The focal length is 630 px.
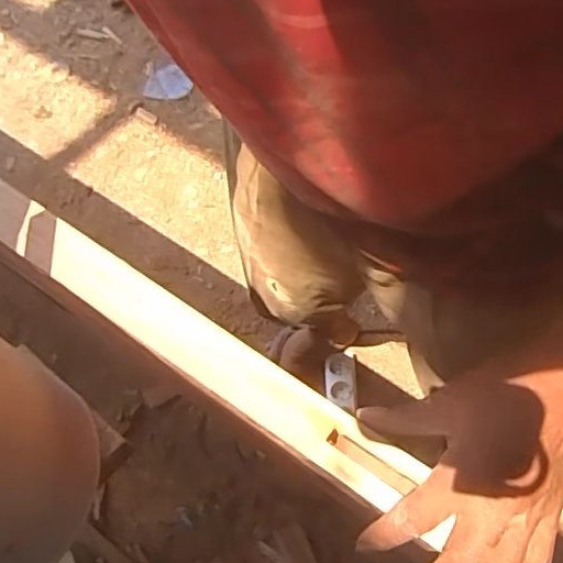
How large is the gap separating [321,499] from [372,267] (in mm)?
686

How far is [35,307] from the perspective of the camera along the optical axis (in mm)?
1181

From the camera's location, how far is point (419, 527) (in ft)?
1.04

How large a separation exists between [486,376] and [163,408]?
1022 mm

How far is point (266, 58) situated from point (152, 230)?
1223 mm

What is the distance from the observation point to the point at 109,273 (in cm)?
44.8

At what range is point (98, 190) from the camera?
156.1 cm

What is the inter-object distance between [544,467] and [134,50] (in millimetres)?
1685

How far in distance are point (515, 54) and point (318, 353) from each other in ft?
3.30

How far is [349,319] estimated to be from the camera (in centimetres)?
129.9

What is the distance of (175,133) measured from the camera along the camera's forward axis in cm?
162.8

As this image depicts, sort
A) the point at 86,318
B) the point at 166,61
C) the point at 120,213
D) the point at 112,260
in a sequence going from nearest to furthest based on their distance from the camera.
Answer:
the point at 112,260 → the point at 86,318 → the point at 120,213 → the point at 166,61

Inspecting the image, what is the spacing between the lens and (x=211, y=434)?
123.1 cm

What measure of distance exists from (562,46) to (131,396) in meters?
1.14

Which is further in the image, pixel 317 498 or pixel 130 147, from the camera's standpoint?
pixel 130 147

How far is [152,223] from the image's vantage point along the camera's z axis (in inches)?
59.49

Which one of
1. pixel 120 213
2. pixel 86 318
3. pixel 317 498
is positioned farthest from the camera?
pixel 120 213

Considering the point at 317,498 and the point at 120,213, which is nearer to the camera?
the point at 317,498

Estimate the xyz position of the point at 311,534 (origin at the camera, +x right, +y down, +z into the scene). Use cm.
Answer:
(5.4, 46.4, 109.9)

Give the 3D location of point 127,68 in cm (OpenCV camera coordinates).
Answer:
(-38.3, -52.7, 174.5)

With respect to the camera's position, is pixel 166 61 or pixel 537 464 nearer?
pixel 537 464

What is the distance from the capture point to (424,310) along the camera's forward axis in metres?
0.58

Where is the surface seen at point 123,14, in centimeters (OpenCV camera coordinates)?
(-40.1, -68.1, 181.6)
